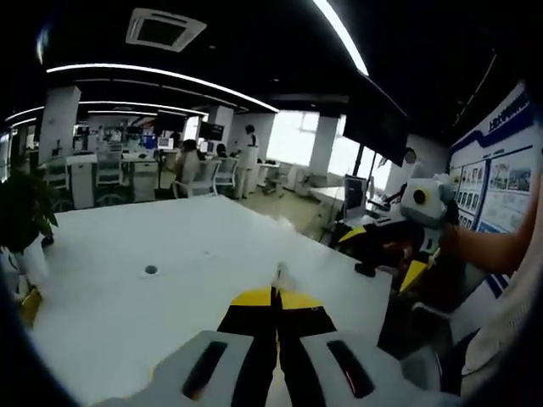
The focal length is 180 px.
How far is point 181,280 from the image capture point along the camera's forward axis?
0.427 m

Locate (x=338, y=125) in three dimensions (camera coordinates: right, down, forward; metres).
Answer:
(1.827, -2.257, 4.656)

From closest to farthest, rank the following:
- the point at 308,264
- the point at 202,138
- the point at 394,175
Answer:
1. the point at 308,264
2. the point at 202,138
3. the point at 394,175

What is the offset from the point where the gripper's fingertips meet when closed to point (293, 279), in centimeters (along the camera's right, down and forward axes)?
(6.1, 19.7, 42.5)

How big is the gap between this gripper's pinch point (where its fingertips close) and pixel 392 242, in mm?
224

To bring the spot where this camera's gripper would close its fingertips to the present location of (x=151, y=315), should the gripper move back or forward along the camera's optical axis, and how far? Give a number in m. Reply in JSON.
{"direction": "forward", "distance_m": 0.153}

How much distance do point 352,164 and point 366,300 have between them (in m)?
4.651

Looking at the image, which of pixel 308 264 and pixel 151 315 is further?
pixel 308 264

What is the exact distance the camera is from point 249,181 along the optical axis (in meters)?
4.140

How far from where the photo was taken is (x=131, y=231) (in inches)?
21.55

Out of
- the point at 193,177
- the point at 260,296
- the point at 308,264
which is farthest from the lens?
the point at 193,177

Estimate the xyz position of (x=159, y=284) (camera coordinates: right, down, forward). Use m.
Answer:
(-0.316, 0.220, 0.379)

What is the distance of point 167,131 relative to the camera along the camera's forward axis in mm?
2814

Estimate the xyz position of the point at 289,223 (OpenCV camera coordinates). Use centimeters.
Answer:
(26.1, 35.5, 321.2)

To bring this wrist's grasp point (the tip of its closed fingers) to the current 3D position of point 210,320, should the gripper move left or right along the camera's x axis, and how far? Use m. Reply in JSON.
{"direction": "left", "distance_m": 0.146}

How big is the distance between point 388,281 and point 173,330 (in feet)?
2.471

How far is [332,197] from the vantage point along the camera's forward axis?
7.049ft

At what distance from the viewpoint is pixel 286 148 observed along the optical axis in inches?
218.89

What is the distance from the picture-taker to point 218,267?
1.737 feet

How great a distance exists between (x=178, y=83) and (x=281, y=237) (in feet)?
18.024

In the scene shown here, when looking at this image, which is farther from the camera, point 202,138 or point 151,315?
point 202,138

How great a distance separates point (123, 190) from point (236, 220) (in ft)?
8.971

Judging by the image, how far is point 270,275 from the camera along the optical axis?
54.6 centimetres

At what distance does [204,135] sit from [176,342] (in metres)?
3.757

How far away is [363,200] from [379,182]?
3.780 meters

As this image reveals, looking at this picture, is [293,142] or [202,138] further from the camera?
[293,142]

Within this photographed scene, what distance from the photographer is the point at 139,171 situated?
2.245m
